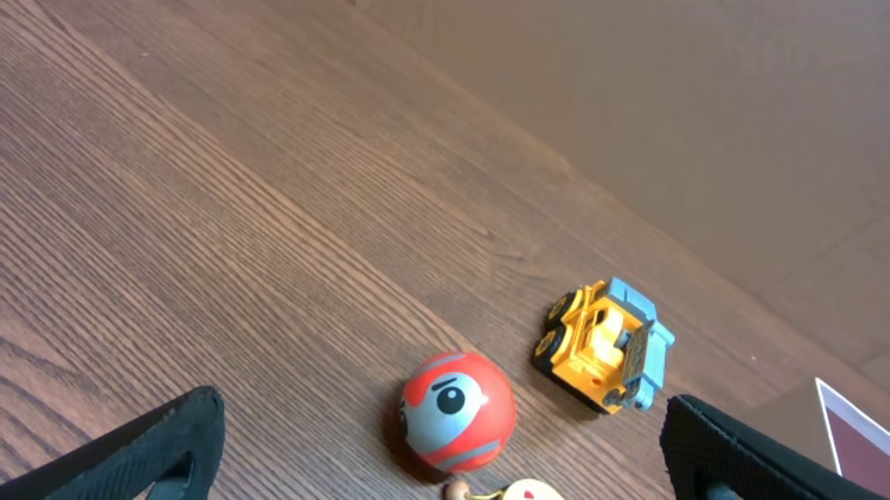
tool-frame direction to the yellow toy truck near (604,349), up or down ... down
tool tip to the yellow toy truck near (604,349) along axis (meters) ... 0.153
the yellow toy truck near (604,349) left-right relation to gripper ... right
